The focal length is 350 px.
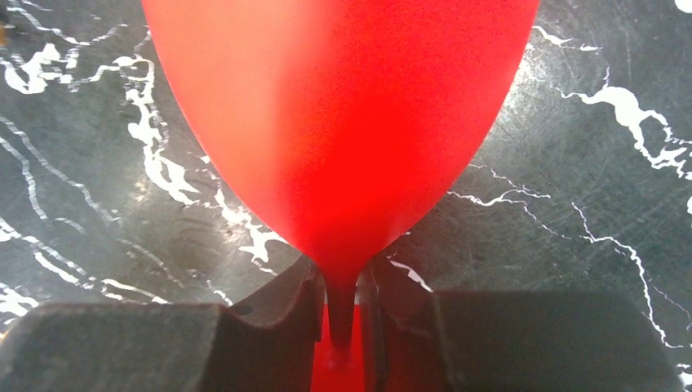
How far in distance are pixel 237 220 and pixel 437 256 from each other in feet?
0.31

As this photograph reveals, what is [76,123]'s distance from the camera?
157 mm

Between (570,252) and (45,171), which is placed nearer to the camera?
(570,252)

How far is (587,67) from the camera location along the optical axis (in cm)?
11.7

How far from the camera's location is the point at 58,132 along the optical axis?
16.1cm

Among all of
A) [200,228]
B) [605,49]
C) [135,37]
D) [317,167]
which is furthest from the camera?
[200,228]

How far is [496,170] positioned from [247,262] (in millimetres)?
122

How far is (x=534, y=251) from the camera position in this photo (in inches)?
5.84

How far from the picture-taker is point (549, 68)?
11.9 cm

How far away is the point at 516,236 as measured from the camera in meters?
0.15

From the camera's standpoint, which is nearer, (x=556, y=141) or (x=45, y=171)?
(x=556, y=141)

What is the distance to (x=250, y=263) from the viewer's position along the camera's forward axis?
0.17 meters

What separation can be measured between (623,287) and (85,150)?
247mm

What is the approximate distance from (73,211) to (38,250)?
0.04 metres

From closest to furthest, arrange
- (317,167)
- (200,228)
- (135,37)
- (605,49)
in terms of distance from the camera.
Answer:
(317,167), (605,49), (135,37), (200,228)

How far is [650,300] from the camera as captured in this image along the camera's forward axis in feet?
0.49

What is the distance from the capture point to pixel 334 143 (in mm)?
91

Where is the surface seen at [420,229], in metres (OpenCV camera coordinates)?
(0.032, 0.013, 0.152)

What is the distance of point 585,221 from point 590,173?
0.81 inches

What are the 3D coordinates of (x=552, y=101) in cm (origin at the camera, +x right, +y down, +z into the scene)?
(7.2, -3.4, 12.3)

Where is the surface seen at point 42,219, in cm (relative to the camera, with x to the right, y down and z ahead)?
(-16.1, 1.0, 18.5)

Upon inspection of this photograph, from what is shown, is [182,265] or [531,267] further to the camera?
[182,265]

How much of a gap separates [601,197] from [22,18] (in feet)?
0.78
